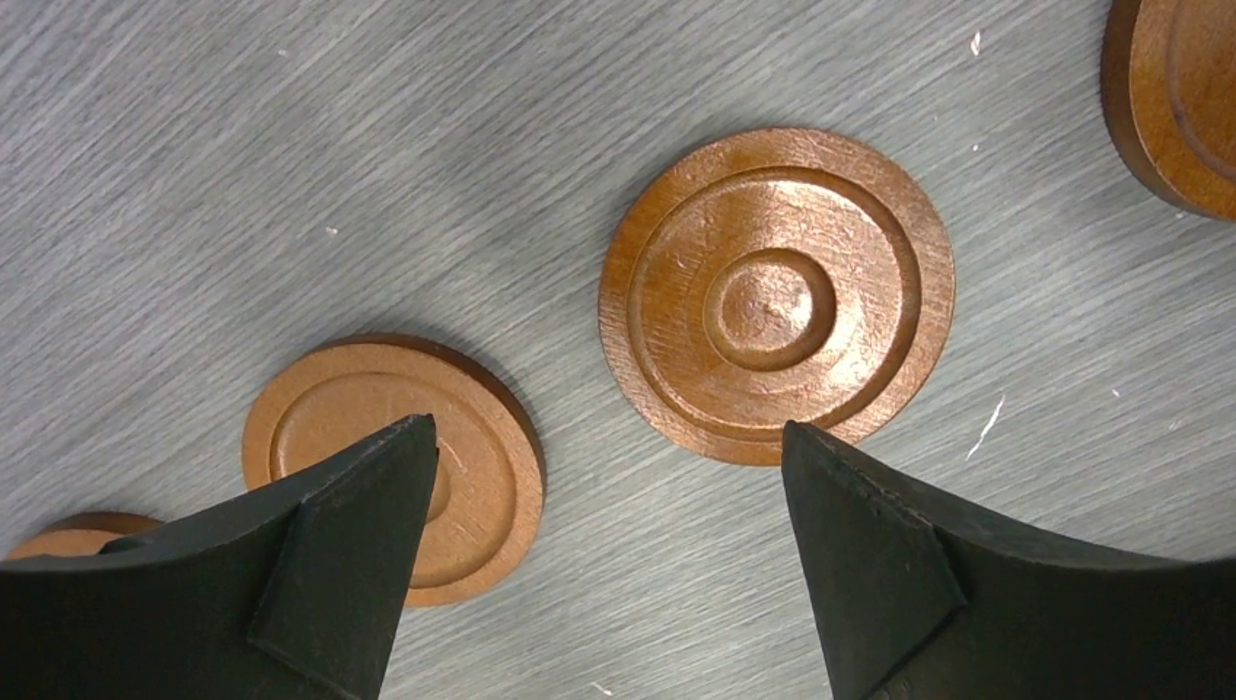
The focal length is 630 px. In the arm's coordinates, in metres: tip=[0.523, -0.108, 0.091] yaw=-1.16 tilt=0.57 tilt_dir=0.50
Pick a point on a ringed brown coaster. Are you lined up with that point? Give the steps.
Ringed brown coaster: pixel (774, 305)
Going straight down, the gripper lands at: (620, 355)
Error right in the image: about 0.049 m
Error up in the image: about 0.016 m
Image right, in the arm's axes = (cos(yaw), sin(yaw)) = (cos(-1.16), sin(-1.16)) = (0.399, -0.917)
Image up, in the arm's axes = (-sin(yaw), cos(yaw)) = (0.917, 0.399)
Move = error right * image right + error up * image up = 0.049 * (0.399, -0.917) + 0.016 * (0.917, 0.399) = (0.034, -0.039) m
Goal = tip + move = (0.523, -0.108) + (0.034, -0.039) = (0.557, -0.147) m
Distance to move = sqrt(0.034^2 + (-0.039)^2) = 0.052 m
Lined up (within 0.02 m)? 0.052 >= 0.02, so no
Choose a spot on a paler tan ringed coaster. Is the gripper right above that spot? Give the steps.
Paler tan ringed coaster: pixel (370, 379)
Going straight down, the gripper lands at: (620, 355)
Error right in the image: about -0.084 m
Error up in the image: about -0.011 m
Image right, in the arm's axes = (cos(yaw), sin(yaw)) = (cos(-1.16), sin(-1.16)) = (0.399, -0.917)
Image up, in the arm's axes = (-sin(yaw), cos(yaw)) = (0.917, 0.399)
Move = error right * image right + error up * image up = -0.084 * (0.399, -0.917) + (-0.011) * (0.917, 0.399) = (-0.044, 0.073) m
Goal = tip + move = (0.523, -0.108) + (-0.044, 0.073) = (0.479, -0.035) m
Distance to move = sqrt((-0.044)^2 + 0.073^2) = 0.085 m
Lined up (within 0.02 m)? 0.085 >= 0.02, so no
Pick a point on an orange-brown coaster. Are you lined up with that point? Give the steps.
Orange-brown coaster: pixel (75, 538)
Going straight down, the gripper lands at: (620, 355)
Error right in the image: about -0.213 m
Error up in the image: about -0.080 m
Image right, in the arm's axes = (cos(yaw), sin(yaw)) = (cos(-1.16), sin(-1.16)) = (0.399, -0.917)
Image up, in the arm's axes = (-sin(yaw), cos(yaw)) = (0.917, 0.399)
Move = error right * image right + error up * image up = -0.213 * (0.399, -0.917) + (-0.080) * (0.917, 0.399) = (-0.158, 0.163) m
Goal = tip + move = (0.523, -0.108) + (-0.158, 0.163) = (0.365, 0.055) m
Distance to move = sqrt((-0.158)^2 + 0.163^2) = 0.227 m
Lined up (within 0.02 m)? 0.227 >= 0.02, so no
